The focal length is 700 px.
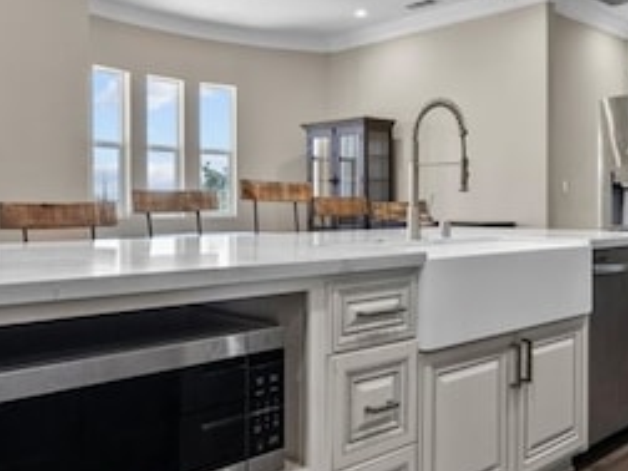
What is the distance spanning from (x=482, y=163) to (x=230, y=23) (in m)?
3.39

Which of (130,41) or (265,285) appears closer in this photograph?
(265,285)

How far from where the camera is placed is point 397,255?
6.04 feet

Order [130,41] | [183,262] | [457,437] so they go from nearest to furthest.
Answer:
[183,262] < [457,437] < [130,41]

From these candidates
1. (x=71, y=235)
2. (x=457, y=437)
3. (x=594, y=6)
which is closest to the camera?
(x=457, y=437)

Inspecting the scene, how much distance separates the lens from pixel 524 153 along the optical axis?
628 cm

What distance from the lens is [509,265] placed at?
2092mm

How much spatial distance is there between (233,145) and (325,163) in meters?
1.10

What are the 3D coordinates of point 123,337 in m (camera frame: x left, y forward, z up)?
(0.38, 1.63, -0.21)

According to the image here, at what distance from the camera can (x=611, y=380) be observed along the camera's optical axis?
8.79 ft

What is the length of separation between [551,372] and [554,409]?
0.14m

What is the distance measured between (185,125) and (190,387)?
687cm

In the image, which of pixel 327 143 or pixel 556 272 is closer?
pixel 556 272

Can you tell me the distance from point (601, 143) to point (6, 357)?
4.45m

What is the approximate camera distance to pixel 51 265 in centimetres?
154

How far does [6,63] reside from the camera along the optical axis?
14.0 feet

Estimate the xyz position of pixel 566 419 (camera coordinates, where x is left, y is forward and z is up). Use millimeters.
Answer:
(-919, 2444, -667)

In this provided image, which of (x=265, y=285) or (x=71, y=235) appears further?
(x=71, y=235)

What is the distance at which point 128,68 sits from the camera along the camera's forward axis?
7.81 meters

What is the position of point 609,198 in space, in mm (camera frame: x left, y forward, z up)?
(-2173, 4829, 273)

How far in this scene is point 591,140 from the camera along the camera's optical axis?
663 cm

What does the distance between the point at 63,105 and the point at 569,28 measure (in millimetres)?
4461

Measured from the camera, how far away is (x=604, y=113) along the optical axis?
4.89 meters
